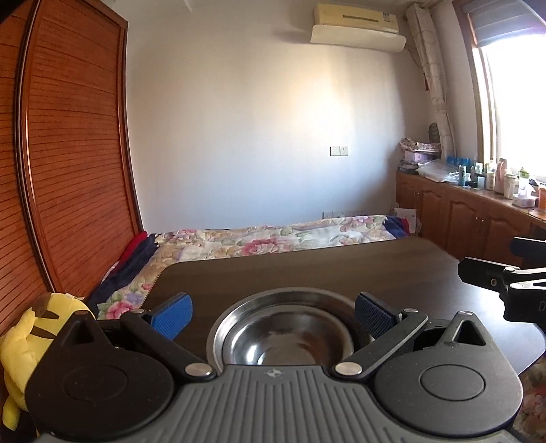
[request] Find the depth of pixel 360,39. (in cm)
[reply] 164.8 centimetres
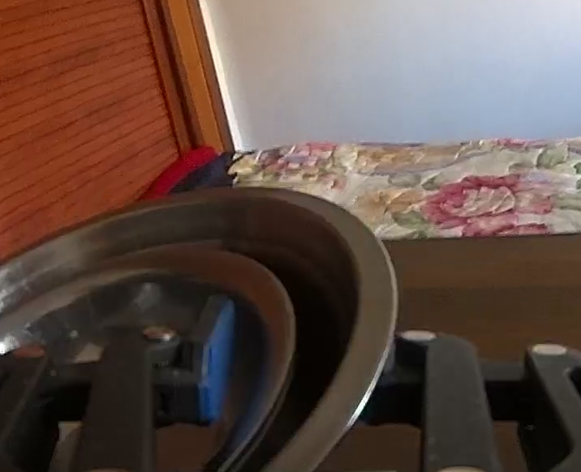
[request] Find the depth of pixel 565,323. (in cm)
[reply] 34.9 centimetres
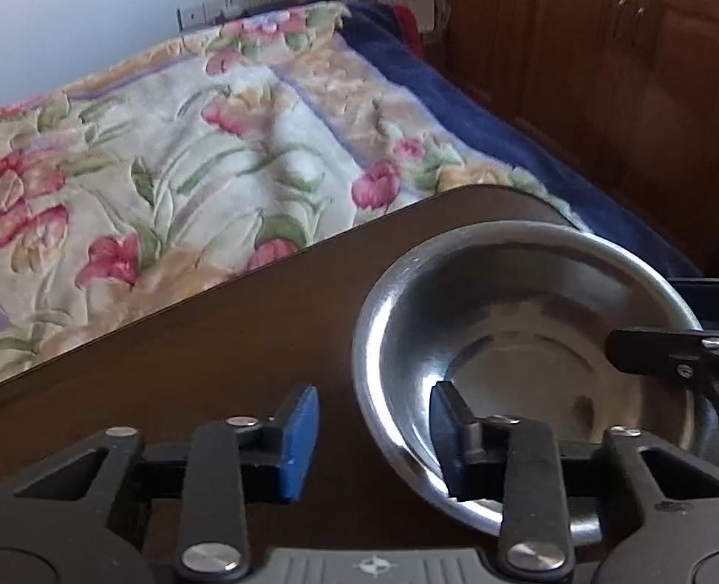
[request] Find the depth of pixel 241,54. (in cm)
[reply] 100.2 centimetres
